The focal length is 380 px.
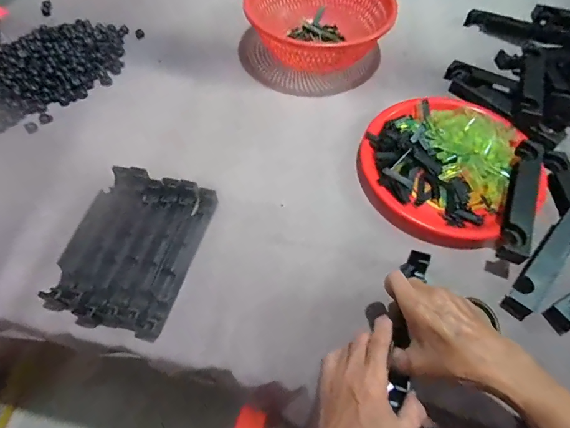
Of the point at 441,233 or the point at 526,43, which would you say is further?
the point at 526,43

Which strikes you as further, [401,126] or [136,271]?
[401,126]

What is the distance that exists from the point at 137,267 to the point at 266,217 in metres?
0.181

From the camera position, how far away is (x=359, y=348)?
383 mm

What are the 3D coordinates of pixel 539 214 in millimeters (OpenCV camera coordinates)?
(376, 1, 550)

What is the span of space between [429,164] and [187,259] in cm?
37.7

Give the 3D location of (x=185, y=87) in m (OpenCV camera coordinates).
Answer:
(-0.179, -0.228, 0.684)

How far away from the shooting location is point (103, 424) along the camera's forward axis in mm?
878

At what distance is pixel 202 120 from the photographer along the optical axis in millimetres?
679

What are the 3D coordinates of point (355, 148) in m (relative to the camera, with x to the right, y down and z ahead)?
(0.114, -0.105, 0.609)

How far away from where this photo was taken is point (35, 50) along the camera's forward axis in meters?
0.685

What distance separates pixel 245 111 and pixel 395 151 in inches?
10.93

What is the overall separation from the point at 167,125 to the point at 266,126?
17.6cm

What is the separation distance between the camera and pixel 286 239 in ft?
1.752

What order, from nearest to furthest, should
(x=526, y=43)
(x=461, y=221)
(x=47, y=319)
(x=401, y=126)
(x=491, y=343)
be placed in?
(x=491, y=343) < (x=47, y=319) < (x=461, y=221) < (x=401, y=126) < (x=526, y=43)

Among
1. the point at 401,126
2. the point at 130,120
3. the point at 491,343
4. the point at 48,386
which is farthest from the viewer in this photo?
the point at 48,386

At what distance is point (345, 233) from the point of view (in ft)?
1.746

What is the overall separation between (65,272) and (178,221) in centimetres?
14.7

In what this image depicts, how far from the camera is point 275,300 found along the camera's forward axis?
0.504 metres

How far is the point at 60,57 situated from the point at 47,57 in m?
0.022

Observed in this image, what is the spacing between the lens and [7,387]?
2.736 ft

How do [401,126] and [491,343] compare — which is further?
[401,126]

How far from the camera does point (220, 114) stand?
0.682 meters
